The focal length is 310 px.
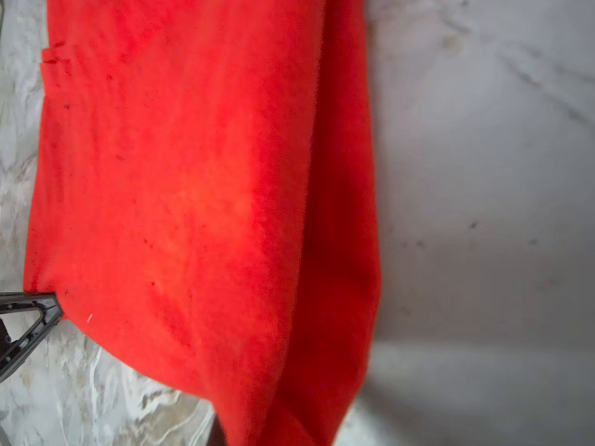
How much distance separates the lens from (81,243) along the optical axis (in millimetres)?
185

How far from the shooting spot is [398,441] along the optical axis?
3.74 inches

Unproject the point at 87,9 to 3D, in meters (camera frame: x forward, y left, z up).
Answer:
(0.161, 0.122, 0.117)

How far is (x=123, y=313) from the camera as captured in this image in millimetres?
156

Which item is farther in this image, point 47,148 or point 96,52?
point 47,148

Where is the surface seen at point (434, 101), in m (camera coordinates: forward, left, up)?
(0.091, -0.035, 0.030)

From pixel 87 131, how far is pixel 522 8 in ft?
0.67

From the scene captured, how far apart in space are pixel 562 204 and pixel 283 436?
80mm

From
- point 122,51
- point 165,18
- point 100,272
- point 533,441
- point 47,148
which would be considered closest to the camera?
point 533,441

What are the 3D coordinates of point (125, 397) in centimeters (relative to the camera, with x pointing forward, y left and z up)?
(17.5, 10.9, -10.4)

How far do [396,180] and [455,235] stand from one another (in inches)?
0.79

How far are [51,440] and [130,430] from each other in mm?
160

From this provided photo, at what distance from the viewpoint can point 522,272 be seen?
0.08 metres

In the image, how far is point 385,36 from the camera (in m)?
0.10

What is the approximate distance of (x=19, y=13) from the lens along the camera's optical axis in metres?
0.28

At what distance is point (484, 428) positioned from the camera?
0.09 meters

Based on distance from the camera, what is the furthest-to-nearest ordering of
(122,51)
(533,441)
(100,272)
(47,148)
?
(47,148) → (100,272) → (122,51) → (533,441)

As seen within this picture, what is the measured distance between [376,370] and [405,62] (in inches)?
3.31

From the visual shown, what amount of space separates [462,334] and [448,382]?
1.3 centimetres

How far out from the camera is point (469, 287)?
8.7 cm

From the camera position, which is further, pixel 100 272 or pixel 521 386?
pixel 100 272

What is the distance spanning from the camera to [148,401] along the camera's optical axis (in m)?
0.16

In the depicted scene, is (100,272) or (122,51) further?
(100,272)
